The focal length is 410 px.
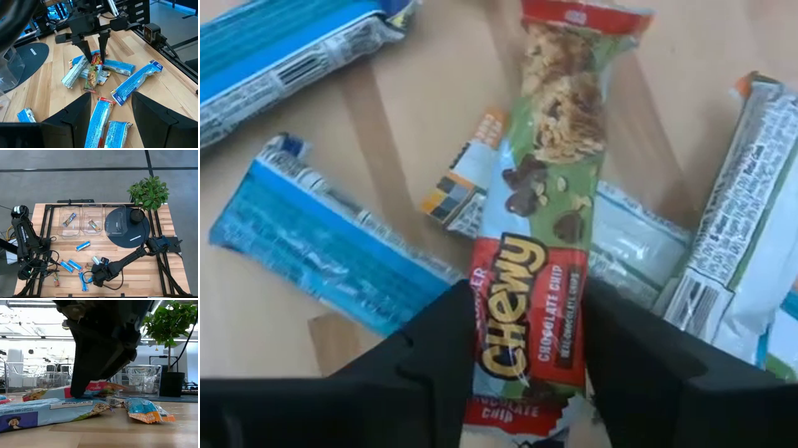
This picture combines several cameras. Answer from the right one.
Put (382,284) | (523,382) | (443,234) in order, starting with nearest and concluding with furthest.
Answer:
(523,382), (382,284), (443,234)

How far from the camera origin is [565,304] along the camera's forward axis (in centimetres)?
9.5

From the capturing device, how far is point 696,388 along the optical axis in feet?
0.184

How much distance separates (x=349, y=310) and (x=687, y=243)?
9.8 centimetres

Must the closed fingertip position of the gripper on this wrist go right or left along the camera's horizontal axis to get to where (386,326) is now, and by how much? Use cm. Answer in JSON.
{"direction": "left", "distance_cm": 3.9}

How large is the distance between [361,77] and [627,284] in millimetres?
112

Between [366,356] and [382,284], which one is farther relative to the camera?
[382,284]

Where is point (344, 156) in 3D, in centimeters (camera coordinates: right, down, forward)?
(-5.3, -2.3, 13.7)

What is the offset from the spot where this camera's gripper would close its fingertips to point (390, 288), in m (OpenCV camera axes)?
(-0.038, -0.001, 0.003)

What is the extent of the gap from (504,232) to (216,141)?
10.0 cm

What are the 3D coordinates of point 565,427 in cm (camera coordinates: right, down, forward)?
(1.5, 4.7, 9.4)

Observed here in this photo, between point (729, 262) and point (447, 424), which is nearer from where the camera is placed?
point (447, 424)

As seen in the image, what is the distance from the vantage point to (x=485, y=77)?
0.142 meters

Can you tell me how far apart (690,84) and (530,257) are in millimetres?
93

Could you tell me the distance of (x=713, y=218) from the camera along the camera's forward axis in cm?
11.3

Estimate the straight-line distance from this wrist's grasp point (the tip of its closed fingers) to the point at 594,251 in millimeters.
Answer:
23

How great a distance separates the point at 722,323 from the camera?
108 mm

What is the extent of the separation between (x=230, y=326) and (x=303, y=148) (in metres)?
0.064

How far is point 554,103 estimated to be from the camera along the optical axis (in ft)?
0.354

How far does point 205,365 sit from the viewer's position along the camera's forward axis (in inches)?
5.00

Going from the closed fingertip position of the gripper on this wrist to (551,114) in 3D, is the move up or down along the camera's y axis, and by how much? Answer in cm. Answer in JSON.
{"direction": "up", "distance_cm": 4.8}

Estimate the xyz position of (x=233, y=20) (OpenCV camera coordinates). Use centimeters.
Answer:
(-8.2, -6.3, 12.1)

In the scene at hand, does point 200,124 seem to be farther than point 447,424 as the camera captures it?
Yes

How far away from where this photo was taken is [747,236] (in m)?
0.109

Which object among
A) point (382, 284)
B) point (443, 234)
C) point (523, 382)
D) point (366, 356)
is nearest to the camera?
point (366, 356)

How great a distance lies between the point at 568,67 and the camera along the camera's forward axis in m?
0.111
